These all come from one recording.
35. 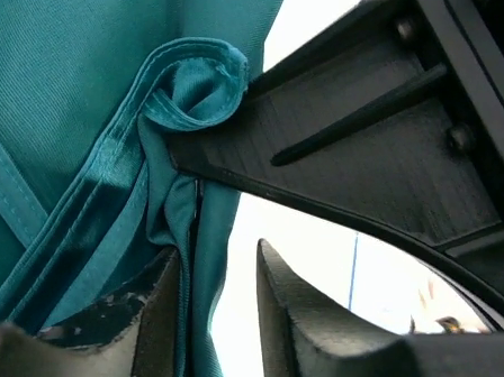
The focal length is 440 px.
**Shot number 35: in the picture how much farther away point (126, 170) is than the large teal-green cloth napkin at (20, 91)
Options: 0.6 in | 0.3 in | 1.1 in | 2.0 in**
1.1 in

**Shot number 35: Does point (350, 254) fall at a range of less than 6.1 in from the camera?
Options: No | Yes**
No

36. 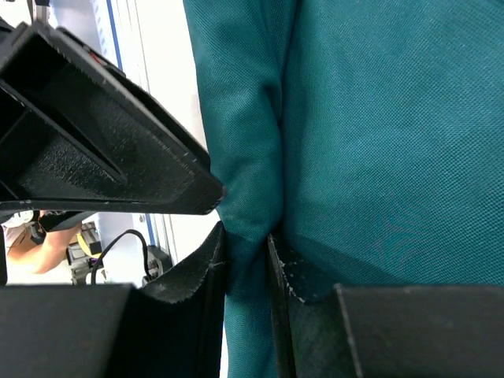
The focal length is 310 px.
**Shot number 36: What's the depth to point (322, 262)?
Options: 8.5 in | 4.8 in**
4.8 in

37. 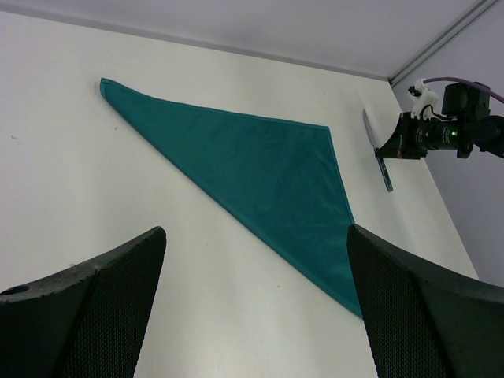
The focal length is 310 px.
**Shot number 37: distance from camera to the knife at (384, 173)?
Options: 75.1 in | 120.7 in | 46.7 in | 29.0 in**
29.0 in

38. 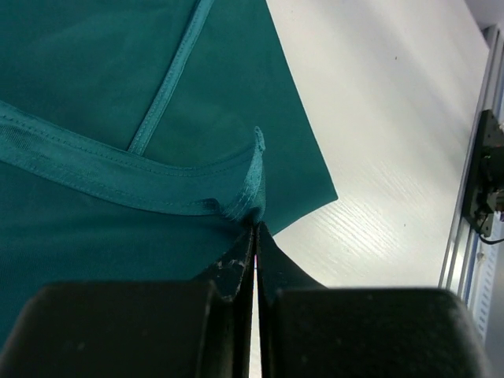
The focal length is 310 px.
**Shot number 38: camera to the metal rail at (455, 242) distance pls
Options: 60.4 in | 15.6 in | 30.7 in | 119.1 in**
15.6 in

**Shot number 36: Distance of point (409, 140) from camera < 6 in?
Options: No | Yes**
Yes

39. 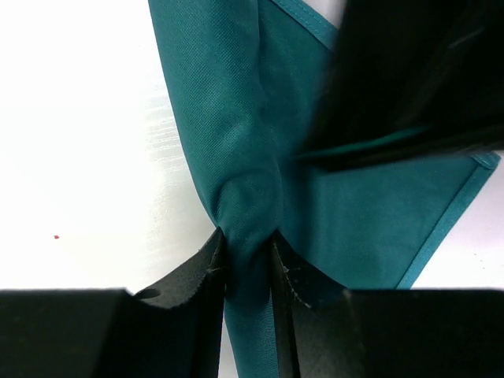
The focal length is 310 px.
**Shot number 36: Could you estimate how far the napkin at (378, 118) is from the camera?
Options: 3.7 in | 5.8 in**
3.7 in

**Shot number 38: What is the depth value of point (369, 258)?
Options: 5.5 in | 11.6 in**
11.6 in

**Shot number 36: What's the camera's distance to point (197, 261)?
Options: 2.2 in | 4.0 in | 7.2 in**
4.0 in

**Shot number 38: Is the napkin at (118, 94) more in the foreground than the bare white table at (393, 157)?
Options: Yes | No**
Yes

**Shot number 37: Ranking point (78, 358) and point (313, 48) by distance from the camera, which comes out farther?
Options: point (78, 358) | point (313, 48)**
point (313, 48)

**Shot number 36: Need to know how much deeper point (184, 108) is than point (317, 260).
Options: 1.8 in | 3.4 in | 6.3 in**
3.4 in

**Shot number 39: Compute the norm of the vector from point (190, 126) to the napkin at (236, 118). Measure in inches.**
0.8 in

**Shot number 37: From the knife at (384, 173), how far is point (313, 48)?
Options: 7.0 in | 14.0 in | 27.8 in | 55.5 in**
14.0 in

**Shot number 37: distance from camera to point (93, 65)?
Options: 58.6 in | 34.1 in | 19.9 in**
19.9 in

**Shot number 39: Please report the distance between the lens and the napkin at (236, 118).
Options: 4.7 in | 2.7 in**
4.7 in

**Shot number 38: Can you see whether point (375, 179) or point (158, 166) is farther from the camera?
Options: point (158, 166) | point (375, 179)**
point (375, 179)

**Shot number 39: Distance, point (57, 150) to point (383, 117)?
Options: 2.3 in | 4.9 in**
4.9 in

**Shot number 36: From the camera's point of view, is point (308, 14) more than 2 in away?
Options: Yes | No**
Yes

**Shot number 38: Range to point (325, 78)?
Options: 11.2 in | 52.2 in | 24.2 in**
11.2 in

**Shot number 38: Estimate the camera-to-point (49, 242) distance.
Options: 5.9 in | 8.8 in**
5.9 in

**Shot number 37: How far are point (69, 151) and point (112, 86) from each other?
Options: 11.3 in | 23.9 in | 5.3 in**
5.3 in

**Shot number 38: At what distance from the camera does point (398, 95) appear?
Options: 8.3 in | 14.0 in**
14.0 in

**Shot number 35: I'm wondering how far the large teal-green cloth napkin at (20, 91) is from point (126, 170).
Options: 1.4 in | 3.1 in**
1.4 in

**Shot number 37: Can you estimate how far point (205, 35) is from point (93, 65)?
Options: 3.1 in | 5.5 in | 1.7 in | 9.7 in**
9.7 in

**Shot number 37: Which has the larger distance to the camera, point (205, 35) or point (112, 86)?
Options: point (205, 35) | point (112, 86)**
point (205, 35)

